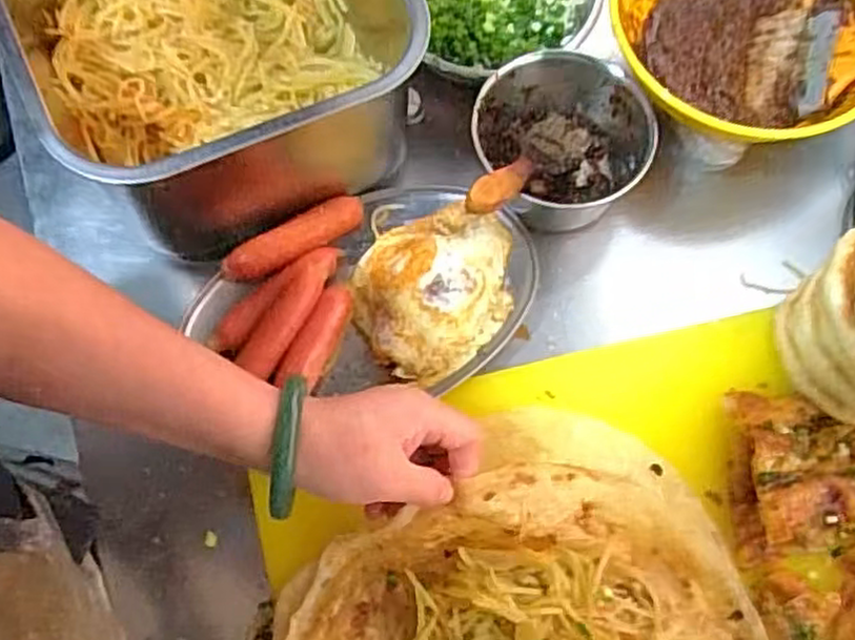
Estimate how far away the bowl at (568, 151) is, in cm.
54.2
